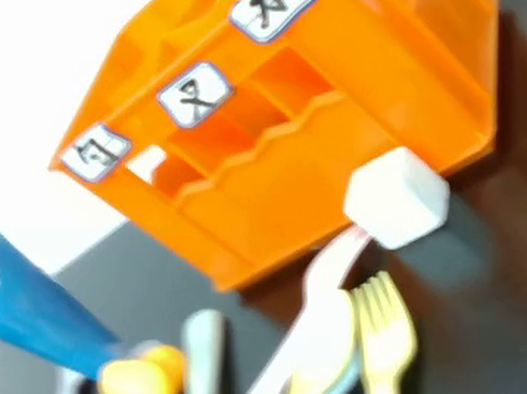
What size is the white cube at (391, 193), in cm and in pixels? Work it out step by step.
True size ≈ 4.7 cm
Opposite edges: (359, 167), (433, 229)
Size in pixels = √((433 − 359)² + (229 − 167)²) = 97 px
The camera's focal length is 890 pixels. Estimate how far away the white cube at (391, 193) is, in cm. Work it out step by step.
Distance from the camera = focal length × true size / size in pixels = 890 × 4.7 / 97 = 43.1 cm
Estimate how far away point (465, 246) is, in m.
0.406
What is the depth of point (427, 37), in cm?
41.7
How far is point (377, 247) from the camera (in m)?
0.454
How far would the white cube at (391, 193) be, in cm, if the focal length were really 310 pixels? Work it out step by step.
Distance from the camera = focal length × true size / size in pixels = 310 × 4.7 / 97 = 15.0 cm
